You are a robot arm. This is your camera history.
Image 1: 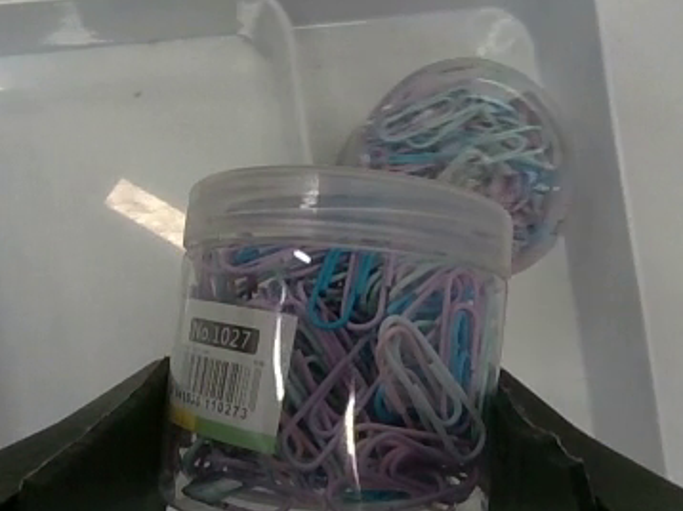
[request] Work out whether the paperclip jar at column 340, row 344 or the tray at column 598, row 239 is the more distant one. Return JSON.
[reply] {"answer": "tray"}
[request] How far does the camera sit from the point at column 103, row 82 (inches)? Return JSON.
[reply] {"answer_in": 9.0}
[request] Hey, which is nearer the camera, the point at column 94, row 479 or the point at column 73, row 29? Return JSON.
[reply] {"answer": "point at column 94, row 479"}
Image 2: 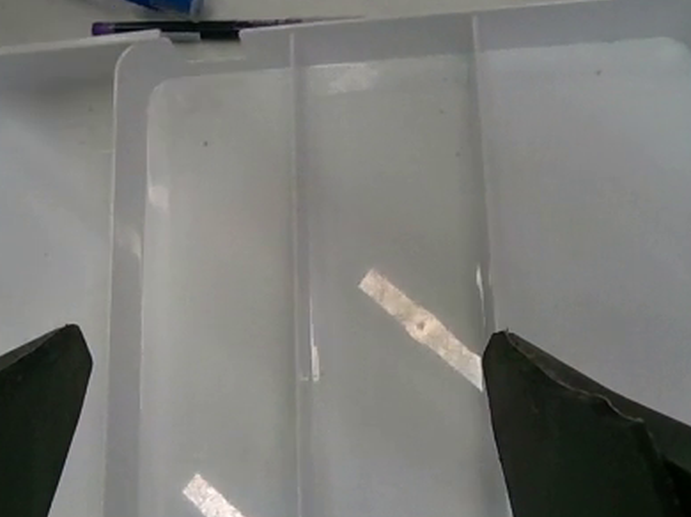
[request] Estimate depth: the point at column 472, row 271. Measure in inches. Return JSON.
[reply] {"answer_in": 12.3}
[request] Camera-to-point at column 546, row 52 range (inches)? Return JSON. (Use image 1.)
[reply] {"answer_in": 9.8}
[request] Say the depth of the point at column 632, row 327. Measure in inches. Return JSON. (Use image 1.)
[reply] {"answer_in": 8.7}
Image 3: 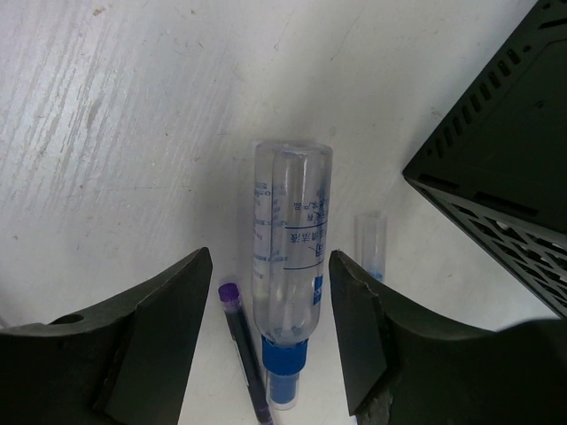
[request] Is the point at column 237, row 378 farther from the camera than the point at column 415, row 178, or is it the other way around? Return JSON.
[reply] {"answer": "point at column 237, row 378"}
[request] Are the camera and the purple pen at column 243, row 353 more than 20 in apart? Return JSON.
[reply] {"answer": false}
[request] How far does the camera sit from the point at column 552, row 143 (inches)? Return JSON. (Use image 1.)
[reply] {"answer_in": 8.1}
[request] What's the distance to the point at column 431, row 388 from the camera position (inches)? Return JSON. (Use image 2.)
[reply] {"answer_in": 12.0}
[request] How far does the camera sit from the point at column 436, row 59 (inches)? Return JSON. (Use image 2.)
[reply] {"answer_in": 13.2}
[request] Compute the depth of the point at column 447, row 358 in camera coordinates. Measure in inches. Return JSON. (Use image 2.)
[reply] {"answer_in": 12.0}
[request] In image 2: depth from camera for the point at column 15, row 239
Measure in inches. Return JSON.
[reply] {"answer_in": 13.3}
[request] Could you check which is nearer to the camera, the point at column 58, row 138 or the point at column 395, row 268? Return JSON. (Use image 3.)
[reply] {"answer": "point at column 58, row 138"}
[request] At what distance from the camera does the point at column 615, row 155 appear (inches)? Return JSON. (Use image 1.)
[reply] {"answer_in": 8.5}
